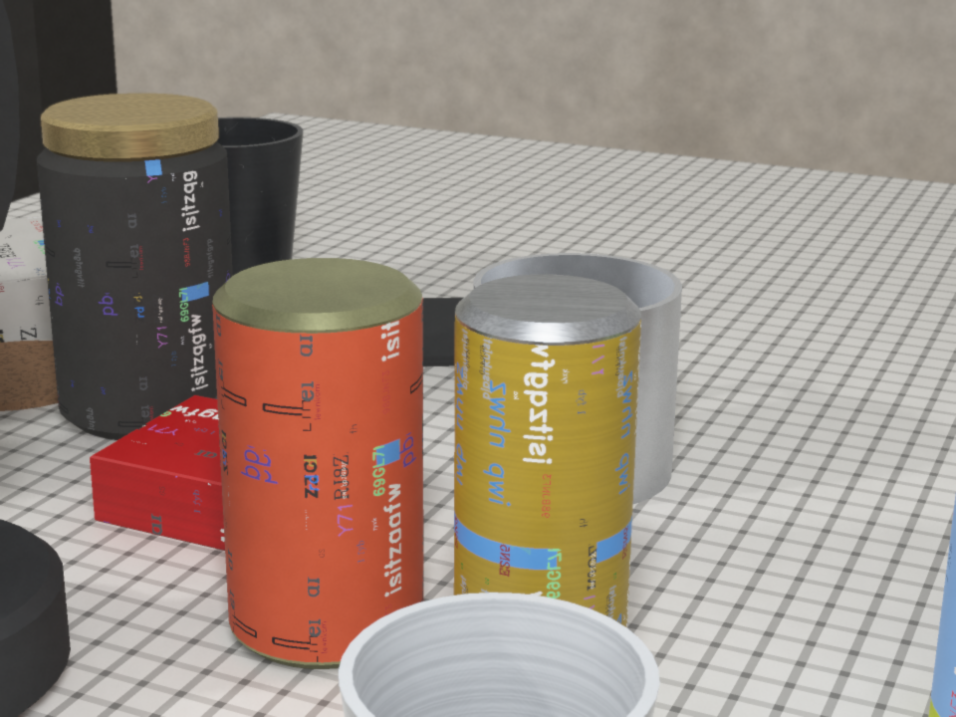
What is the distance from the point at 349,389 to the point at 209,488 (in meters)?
0.13

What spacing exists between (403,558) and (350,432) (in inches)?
2.08

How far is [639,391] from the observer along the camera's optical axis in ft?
2.04

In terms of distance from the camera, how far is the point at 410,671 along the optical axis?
377 millimetres

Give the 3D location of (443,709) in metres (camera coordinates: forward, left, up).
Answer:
(0.385, 0.008, -0.085)

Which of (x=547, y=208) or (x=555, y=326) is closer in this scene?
(x=555, y=326)

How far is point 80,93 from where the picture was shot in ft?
5.90

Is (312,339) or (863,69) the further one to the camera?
(863,69)

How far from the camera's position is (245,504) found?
50.4 centimetres

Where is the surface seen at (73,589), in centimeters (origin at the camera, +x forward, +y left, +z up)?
(56.8, 14.4, -8.2)

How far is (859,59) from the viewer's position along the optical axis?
307.6 centimetres

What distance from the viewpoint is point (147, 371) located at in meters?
0.68

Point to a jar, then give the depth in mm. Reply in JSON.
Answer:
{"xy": [132, 254], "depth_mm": 659}

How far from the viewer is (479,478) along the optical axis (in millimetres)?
454

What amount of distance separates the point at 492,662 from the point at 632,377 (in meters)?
0.10

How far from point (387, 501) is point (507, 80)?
2794 millimetres

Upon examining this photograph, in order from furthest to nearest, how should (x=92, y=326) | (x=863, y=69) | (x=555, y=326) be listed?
(x=863, y=69), (x=92, y=326), (x=555, y=326)

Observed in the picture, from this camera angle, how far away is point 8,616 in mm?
480
